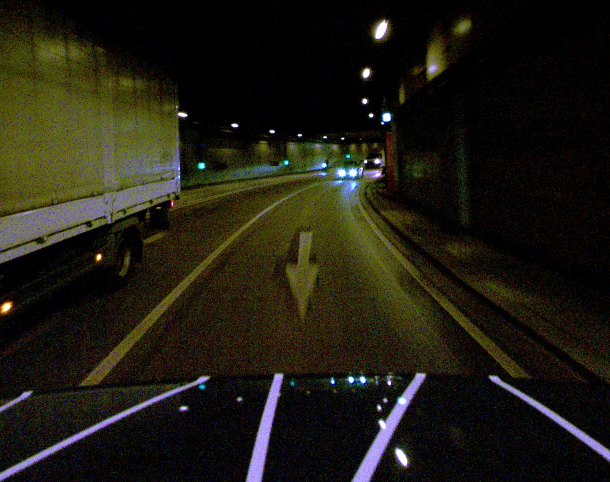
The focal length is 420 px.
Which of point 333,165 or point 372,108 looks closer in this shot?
point 372,108

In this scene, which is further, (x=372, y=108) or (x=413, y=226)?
(x=372, y=108)

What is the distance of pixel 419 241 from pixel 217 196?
1331 cm

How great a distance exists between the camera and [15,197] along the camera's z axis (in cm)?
298

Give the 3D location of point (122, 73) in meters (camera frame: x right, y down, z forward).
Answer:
(-2.19, -1.99, 4.64)

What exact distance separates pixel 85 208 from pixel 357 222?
8335mm

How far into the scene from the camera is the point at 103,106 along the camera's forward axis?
421cm

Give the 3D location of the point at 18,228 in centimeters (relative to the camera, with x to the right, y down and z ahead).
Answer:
(-215, -10, 305)

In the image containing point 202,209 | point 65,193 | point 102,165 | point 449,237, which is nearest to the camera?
point 65,193

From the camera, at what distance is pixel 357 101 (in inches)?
932

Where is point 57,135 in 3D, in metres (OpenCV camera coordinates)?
(-2.16, -0.91, 3.44)

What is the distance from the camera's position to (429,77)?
409 inches

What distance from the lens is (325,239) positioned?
29.9ft

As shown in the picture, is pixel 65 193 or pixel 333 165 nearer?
pixel 65 193

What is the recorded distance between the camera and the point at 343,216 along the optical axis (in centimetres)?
1270

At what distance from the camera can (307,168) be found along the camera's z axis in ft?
180

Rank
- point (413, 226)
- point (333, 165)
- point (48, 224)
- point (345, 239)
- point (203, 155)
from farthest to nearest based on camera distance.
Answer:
1. point (333, 165)
2. point (203, 155)
3. point (413, 226)
4. point (345, 239)
5. point (48, 224)

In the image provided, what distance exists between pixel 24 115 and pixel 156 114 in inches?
117

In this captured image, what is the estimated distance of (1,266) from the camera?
2.90 metres

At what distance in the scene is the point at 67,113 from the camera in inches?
139

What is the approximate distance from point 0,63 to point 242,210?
1185 cm

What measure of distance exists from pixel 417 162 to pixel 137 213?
383 inches

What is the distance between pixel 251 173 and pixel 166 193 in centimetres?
3250
